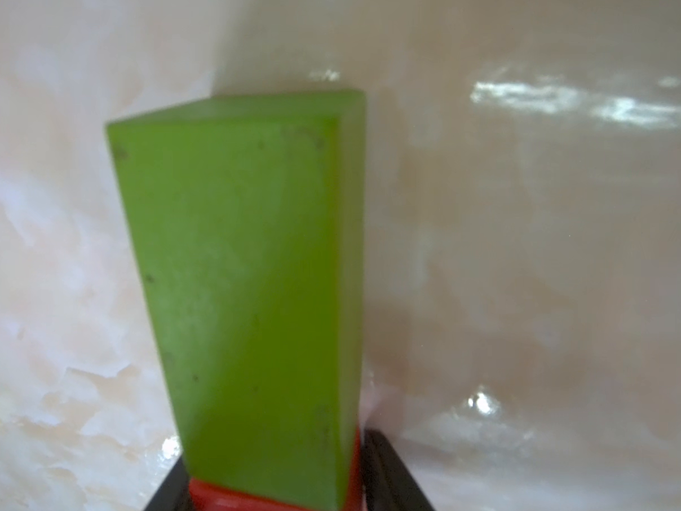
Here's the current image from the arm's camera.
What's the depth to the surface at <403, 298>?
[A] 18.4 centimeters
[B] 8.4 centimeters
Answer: B
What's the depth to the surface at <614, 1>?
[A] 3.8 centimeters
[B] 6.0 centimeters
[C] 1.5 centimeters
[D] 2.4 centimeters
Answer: B
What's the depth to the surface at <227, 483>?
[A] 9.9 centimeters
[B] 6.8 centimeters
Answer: B
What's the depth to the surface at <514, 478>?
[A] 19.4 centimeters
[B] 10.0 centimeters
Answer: B
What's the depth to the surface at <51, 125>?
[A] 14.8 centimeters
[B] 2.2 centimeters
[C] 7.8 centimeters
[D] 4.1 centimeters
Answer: C
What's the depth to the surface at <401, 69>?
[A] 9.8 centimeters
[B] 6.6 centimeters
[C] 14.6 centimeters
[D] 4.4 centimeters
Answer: B
